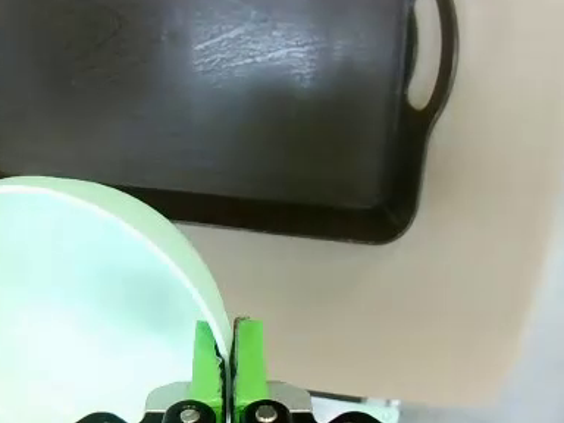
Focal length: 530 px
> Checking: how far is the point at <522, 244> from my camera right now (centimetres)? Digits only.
41.0
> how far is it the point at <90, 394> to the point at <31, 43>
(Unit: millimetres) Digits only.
333
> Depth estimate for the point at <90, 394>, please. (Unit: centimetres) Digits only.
18.1
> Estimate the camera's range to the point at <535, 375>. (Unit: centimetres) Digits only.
144.7
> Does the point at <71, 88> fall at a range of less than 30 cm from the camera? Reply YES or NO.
NO
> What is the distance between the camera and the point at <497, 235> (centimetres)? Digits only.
41.0
